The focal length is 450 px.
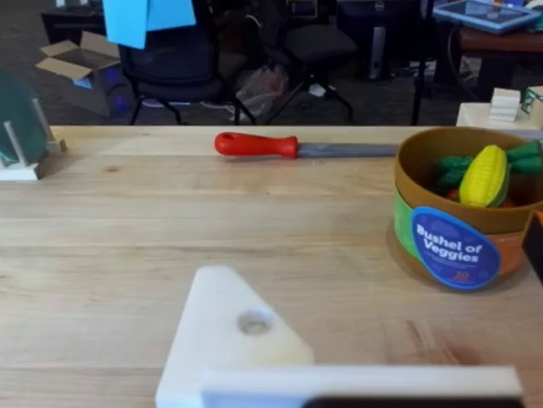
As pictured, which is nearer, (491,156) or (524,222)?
(524,222)

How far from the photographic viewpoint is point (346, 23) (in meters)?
3.01

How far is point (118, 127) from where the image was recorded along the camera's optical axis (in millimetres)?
691

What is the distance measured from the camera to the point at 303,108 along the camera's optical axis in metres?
2.86

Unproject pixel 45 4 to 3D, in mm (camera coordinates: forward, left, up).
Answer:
(5520, 2603, 2309)

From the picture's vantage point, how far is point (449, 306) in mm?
372

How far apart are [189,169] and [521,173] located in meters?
0.38

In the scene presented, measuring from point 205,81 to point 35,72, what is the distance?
2353mm

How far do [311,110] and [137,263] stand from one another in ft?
8.25

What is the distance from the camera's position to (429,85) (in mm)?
2861

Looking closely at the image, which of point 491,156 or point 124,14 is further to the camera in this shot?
point 124,14

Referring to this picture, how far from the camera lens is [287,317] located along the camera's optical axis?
374mm

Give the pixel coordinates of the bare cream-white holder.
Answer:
[242, 330]

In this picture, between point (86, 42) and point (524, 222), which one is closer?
point (524, 222)

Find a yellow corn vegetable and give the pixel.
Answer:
(485, 173)

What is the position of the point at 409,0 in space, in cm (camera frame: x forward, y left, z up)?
(290.0, -90.1, 132.5)

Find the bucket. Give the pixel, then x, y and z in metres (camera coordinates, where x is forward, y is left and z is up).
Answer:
(464, 244), at (0.343, -0.151, -0.032)

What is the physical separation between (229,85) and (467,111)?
1605 mm

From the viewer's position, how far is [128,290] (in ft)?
1.35

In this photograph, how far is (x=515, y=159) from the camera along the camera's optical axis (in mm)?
378
